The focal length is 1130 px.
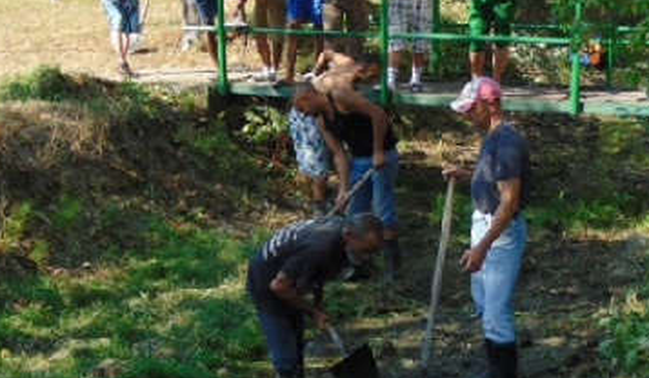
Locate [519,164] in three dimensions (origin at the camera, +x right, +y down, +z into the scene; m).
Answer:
(1.02, -0.13, 5.97)

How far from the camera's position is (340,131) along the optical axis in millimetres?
8496

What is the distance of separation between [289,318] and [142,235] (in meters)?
3.37

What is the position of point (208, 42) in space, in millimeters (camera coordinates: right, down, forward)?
(-1291, -1620, 12548)

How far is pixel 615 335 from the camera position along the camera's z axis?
6.79m

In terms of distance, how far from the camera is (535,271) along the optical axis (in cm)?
920

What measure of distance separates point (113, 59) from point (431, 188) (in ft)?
13.4

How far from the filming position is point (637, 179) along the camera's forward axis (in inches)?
476

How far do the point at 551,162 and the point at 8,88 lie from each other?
6.06 metres

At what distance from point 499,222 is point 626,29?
8.42 feet

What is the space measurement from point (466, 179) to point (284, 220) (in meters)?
3.85

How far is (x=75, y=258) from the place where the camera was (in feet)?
29.3

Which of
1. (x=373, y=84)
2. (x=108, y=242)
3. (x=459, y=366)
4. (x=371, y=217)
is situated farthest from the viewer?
(x=373, y=84)

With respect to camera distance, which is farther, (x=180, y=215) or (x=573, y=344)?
(x=180, y=215)

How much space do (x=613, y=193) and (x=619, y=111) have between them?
198cm

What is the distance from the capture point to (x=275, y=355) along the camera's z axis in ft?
21.6

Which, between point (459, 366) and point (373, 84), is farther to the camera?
point (373, 84)

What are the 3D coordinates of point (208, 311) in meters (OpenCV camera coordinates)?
(-0.84, 0.89, 8.11)

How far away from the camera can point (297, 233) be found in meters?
6.33

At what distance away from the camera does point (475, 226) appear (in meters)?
6.30

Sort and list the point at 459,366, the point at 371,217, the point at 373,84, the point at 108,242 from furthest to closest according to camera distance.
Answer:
the point at 373,84, the point at 108,242, the point at 459,366, the point at 371,217

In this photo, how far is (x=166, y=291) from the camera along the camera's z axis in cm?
864
